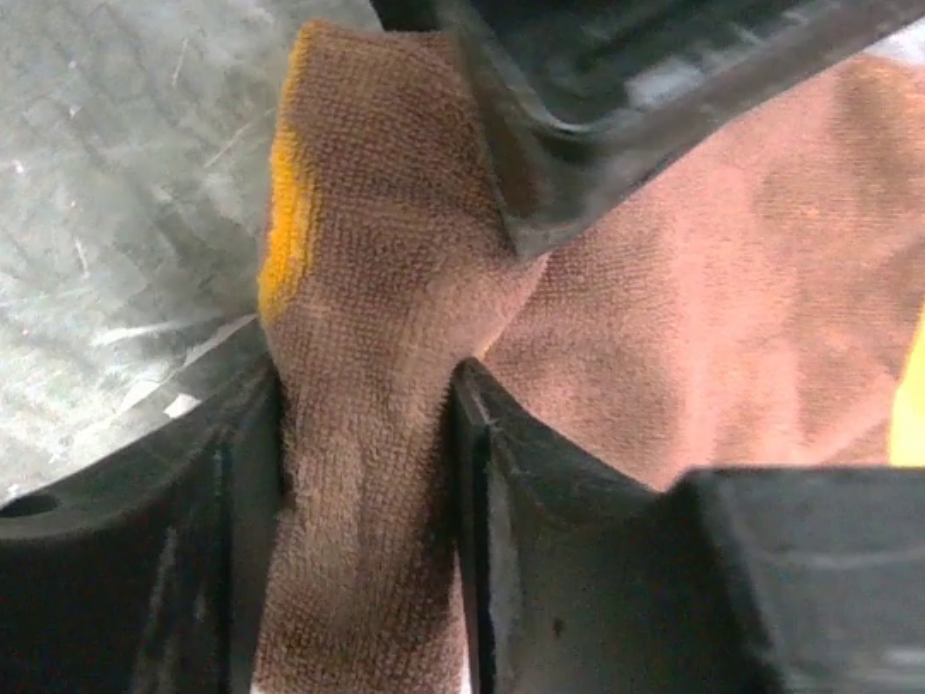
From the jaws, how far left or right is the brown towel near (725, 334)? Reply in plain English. My estimate is 8.8 centimeters to the right.
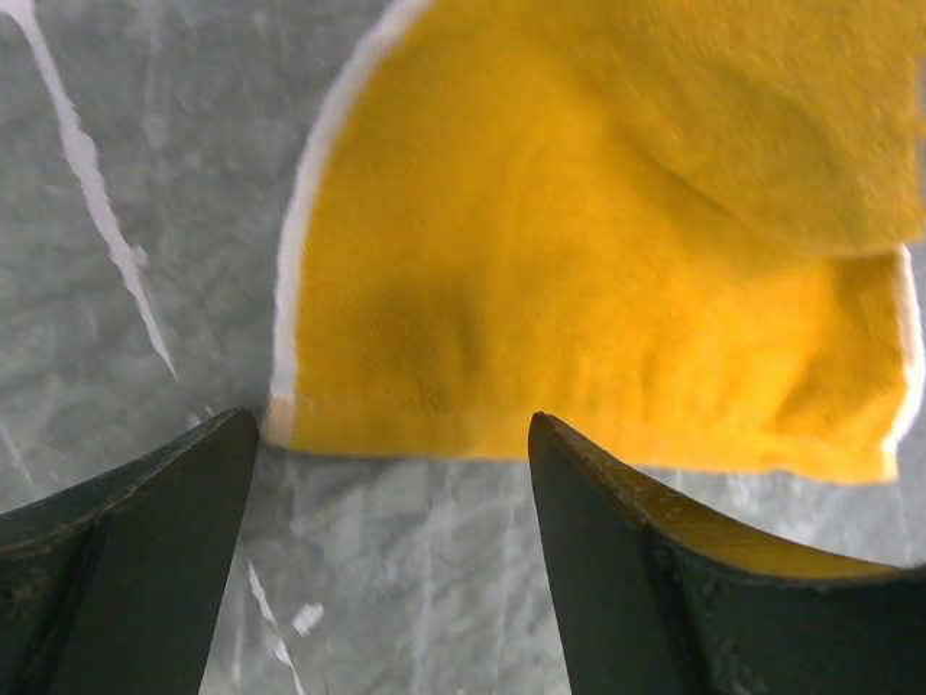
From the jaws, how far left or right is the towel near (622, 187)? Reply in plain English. My estimate is 7.0 centimeters to the right.
